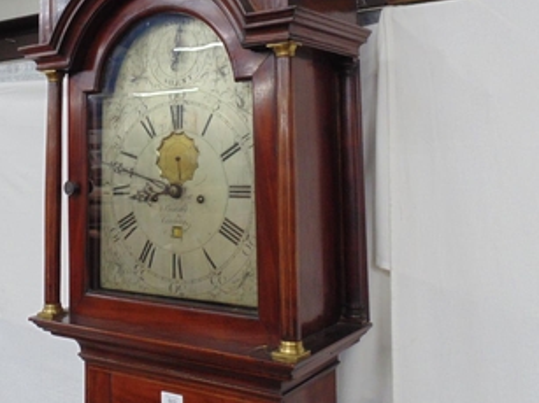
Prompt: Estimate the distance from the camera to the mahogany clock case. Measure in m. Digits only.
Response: 1.19

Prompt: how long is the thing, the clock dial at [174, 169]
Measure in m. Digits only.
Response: 0.42

